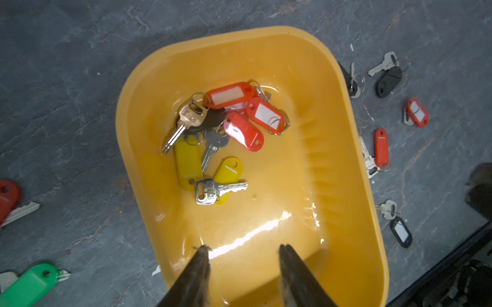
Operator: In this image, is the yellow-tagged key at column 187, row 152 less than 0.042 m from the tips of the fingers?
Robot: No.
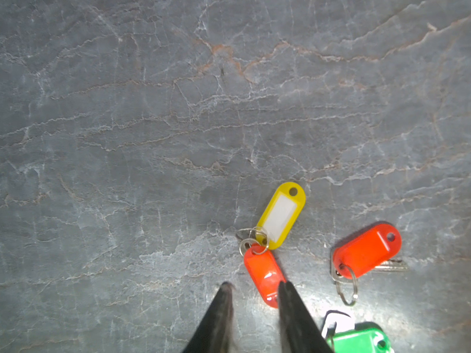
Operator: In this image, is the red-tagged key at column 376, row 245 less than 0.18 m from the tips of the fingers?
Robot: Yes.
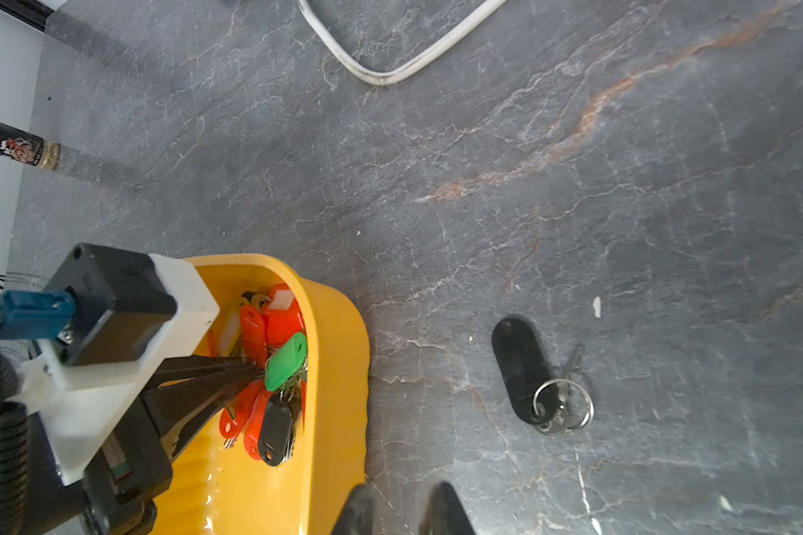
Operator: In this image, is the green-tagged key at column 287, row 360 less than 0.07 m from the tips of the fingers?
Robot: No.
